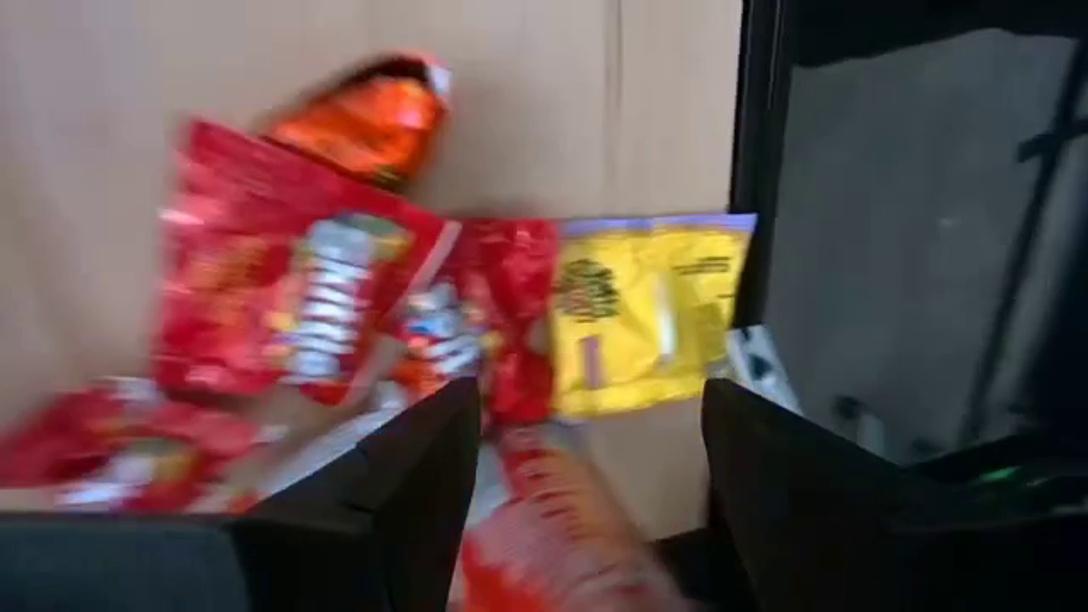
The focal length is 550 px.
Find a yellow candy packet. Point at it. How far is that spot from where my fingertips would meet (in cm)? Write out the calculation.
Where the fingertips would meet: at (598, 407), depth ≈ 11.0 cm
Yellow candy packet: at (648, 274), depth ≈ 20.9 cm
Forward = object depth - fingertip depth = 20.9 - 11.0 = 9.9 cm
Right of the fingertips ≈ 2.8 cm
Down from the fingertips ≈ -3.3 cm
Distance = √(forward² + right² + down²) = √(9.9² + 2.8² + (-3.3)²) = 10.8 cm
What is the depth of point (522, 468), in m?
0.179
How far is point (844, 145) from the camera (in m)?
0.218
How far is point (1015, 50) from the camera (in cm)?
22.7
